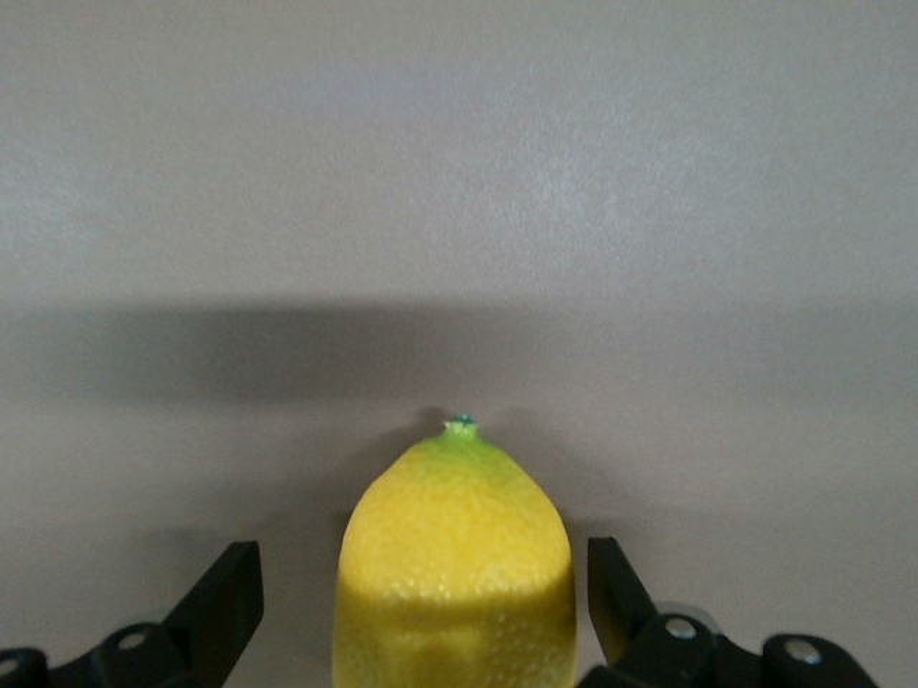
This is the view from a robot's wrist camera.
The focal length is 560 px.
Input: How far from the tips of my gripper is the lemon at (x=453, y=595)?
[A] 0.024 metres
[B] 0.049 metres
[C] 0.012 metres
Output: B
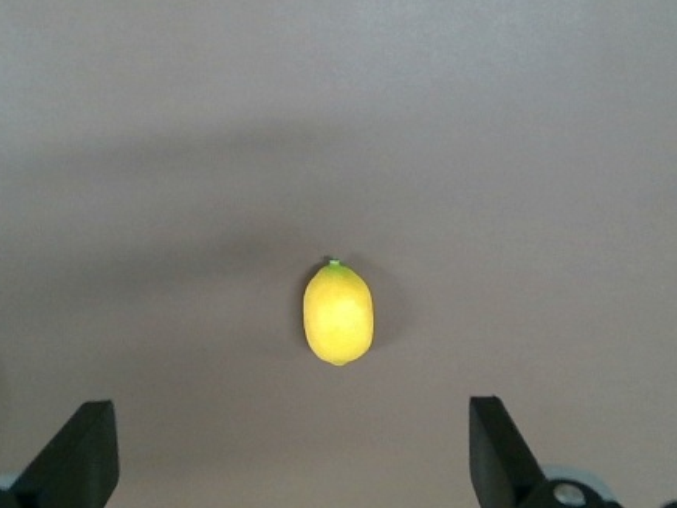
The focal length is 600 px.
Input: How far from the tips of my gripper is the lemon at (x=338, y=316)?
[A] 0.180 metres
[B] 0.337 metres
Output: B
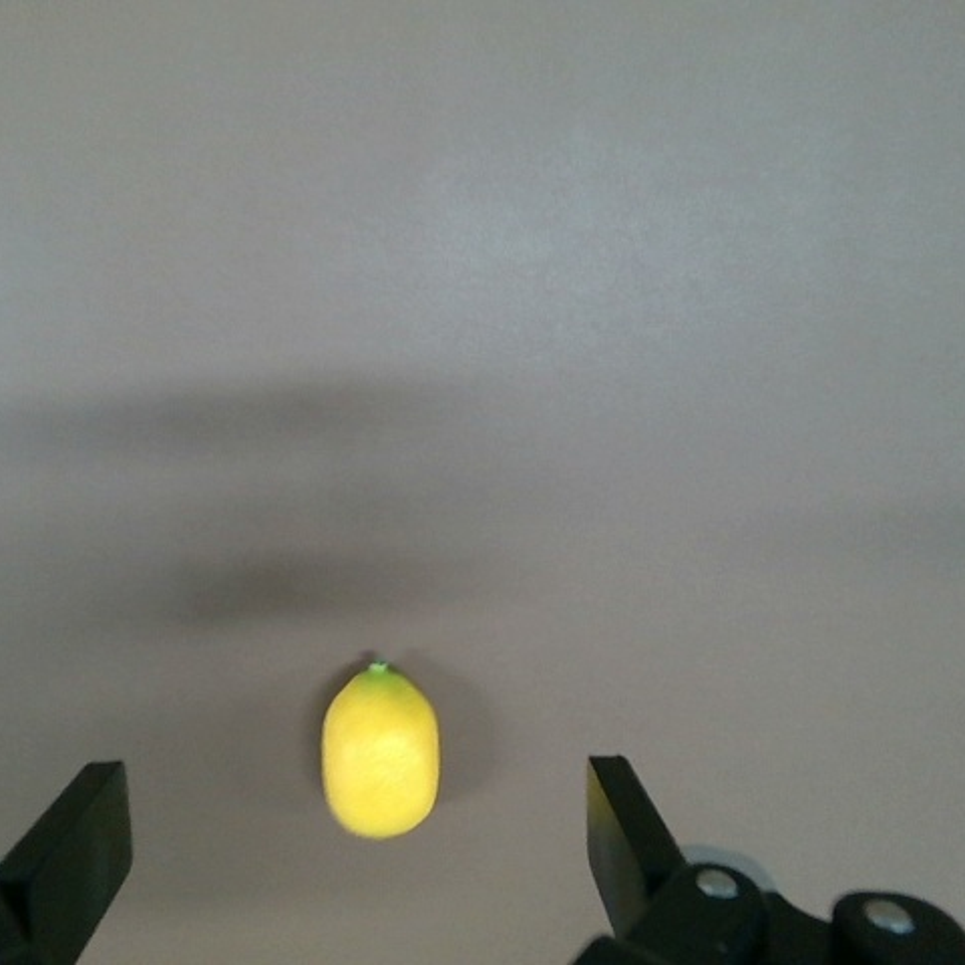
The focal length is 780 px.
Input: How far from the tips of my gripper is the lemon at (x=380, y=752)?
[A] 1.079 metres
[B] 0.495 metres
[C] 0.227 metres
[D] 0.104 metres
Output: C
